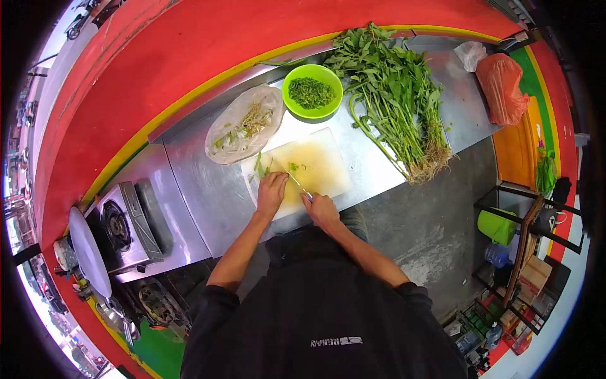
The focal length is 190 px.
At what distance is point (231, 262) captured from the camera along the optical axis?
0.396 m

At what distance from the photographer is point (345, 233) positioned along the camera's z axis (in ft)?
1.526

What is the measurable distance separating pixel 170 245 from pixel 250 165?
0.469 meters

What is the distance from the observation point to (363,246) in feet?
1.398

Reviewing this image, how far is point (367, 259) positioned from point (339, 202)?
0.241m

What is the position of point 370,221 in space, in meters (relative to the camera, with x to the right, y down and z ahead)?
(0.538, 0.246, 1.433)

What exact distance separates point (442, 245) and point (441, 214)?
1.164 feet

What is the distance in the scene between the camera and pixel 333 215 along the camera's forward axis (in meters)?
0.501

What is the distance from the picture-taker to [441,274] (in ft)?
5.221

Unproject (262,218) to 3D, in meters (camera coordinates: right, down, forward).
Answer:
(-0.102, 0.074, 0.498)

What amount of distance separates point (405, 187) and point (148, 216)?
66.40 inches

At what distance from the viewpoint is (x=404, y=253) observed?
59.22 inches

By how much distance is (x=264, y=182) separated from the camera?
53.5 cm

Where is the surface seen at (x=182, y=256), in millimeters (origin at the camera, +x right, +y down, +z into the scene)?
(-459, 255, 613)

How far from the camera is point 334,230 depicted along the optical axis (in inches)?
18.93

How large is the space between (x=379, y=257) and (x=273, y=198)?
307 mm

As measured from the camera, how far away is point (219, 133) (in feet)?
1.744

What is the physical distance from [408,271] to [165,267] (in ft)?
6.413
